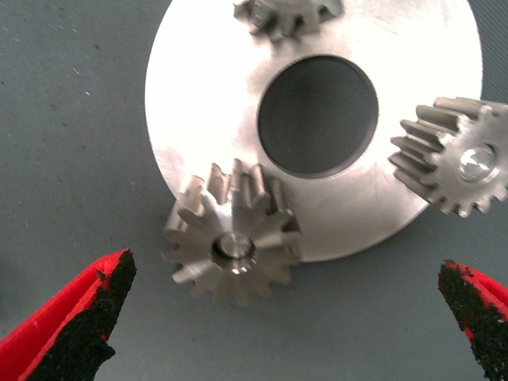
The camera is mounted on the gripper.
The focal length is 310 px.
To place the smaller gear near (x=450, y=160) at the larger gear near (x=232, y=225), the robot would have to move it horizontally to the left in the image.
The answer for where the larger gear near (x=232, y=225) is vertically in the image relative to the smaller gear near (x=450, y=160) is down.
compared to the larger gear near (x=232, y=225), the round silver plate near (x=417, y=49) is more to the right in this shot.
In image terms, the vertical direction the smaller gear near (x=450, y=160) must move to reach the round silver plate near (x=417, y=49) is up.
